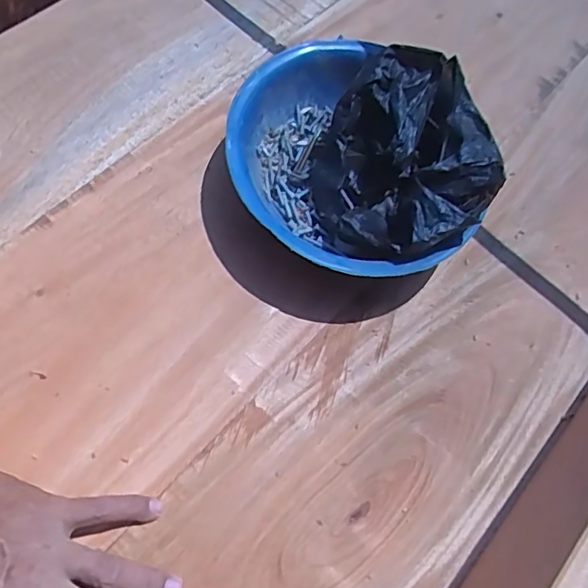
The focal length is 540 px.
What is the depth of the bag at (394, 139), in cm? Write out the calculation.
Edges: (402, 45), (402, 261)
True size ≈ 17.6 cm
Size in pixels = 261 - 45 = 216 px
Distance from the camera = focal length * true size / size in pixels = 540 * 17.6 / 216 = 44.0 cm
